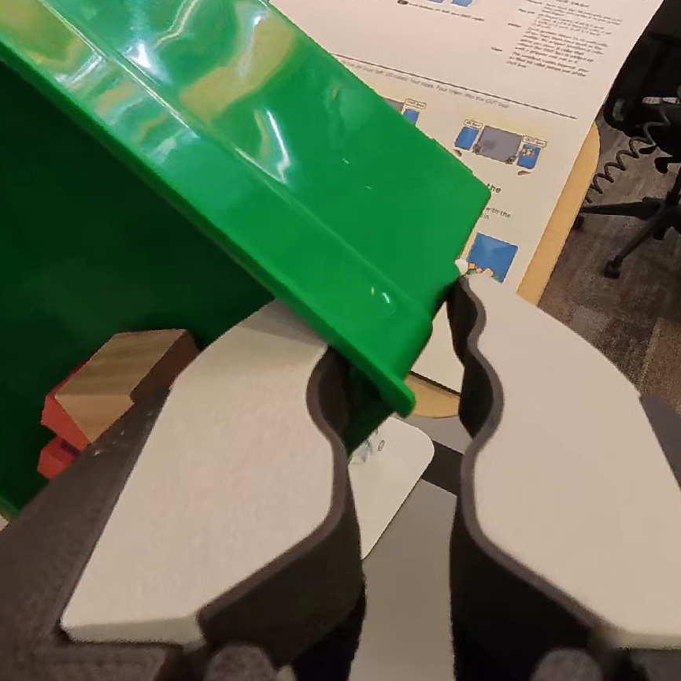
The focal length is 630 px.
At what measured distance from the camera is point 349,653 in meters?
0.428

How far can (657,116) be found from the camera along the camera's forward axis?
2041mm

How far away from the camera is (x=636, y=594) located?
64 millimetres

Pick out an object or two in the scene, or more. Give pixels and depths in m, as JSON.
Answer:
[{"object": "green box", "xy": [39, 31], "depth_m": 0.110}]

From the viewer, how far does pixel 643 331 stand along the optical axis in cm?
195.6

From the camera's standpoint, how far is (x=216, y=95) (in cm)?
12.4

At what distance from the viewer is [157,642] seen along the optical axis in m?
0.064

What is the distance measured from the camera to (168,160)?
0.106 metres

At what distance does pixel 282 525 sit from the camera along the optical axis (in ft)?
0.243
